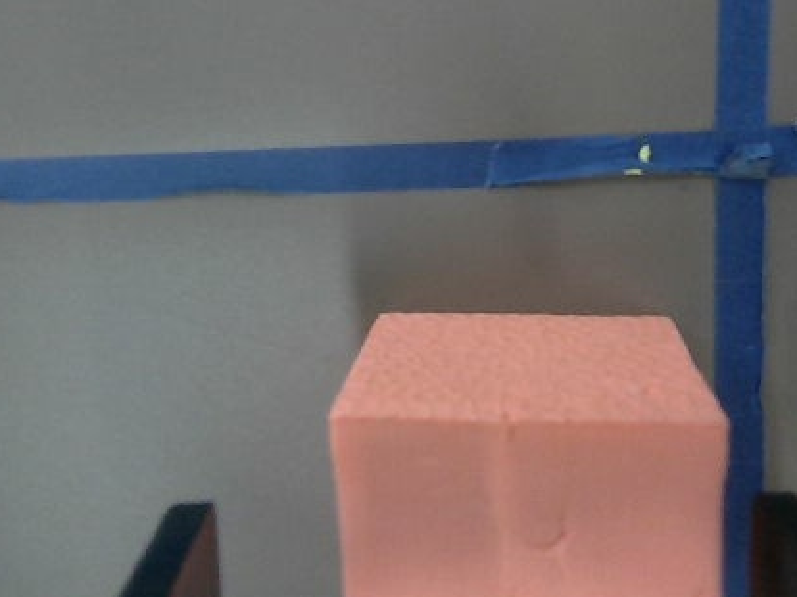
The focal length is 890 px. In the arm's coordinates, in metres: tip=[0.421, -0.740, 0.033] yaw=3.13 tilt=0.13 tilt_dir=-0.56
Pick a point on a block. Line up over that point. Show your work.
Block: at (532, 459)
Where the gripper would land: (477, 520)
Error right in the image ≈ 0.010 m
Error up in the image ≈ 0.020 m
Image right, in the arm's axes = (cos(yaw), sin(yaw)) = (cos(3.13), sin(3.13)) = (-1.000, 0.012)
Image up, in the arm's axes = (-sin(yaw), cos(yaw)) = (-0.012, -1.000)
Move = error right × image right + error up × image up = 0.010 × (-1.000, 0.012) + 0.020 × (-0.012, -1.000) = (-0.010, -0.020) m
Goal = tip + move = (0.421, -0.740) + (-0.010, -0.020) = (0.411, -0.760) m
Distance to move = √((-0.010)² + (-0.020)²) = 0.022 m
Lined up before moving (within 0.02 m)? 0.022 ≥ 0.02, so no
